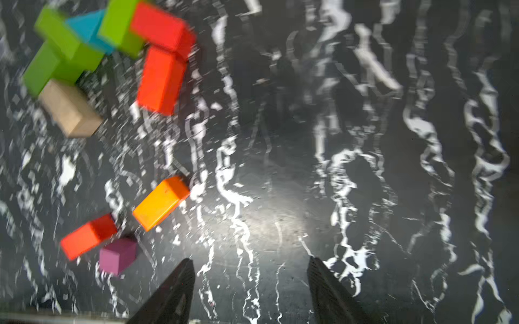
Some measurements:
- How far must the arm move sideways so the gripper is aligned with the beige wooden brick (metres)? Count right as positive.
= -0.23
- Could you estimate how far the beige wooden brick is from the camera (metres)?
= 0.22
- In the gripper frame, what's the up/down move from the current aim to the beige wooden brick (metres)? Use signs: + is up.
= +0.05
